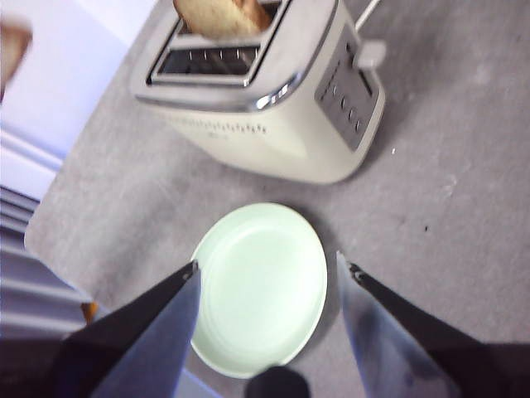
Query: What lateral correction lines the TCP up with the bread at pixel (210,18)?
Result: 6.4 cm to the left
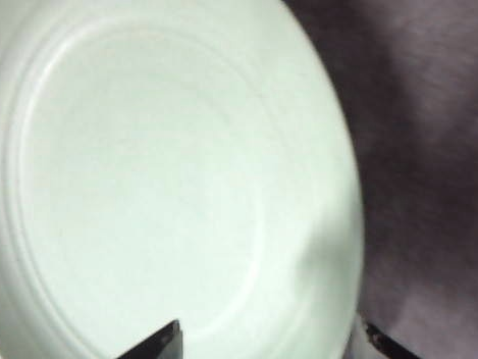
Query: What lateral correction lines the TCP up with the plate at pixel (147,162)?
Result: 4.9 cm to the left
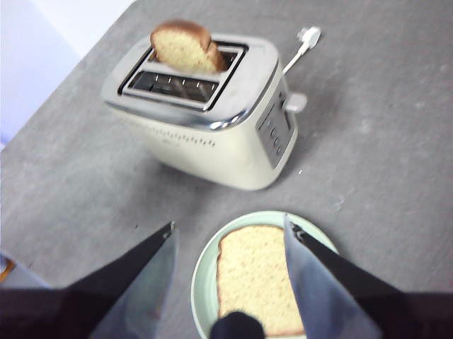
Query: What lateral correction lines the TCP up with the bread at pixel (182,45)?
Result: 6.5 cm to the left
